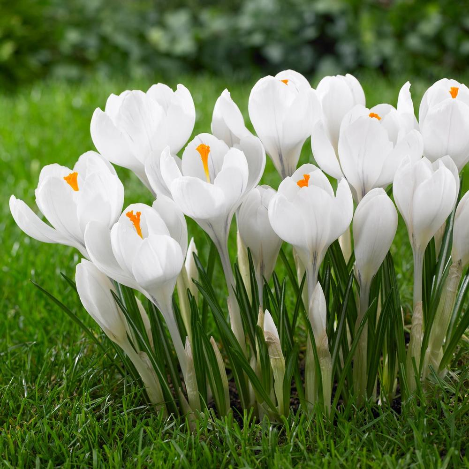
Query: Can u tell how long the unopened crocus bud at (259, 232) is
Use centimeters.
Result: about 6.0 cm
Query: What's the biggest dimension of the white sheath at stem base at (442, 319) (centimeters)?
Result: about 6.4 cm
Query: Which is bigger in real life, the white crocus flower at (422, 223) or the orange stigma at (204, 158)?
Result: the white crocus flower
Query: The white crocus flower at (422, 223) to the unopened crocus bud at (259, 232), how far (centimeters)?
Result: about 8.3 cm
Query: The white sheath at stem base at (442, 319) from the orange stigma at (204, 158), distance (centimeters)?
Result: about 15.6 cm
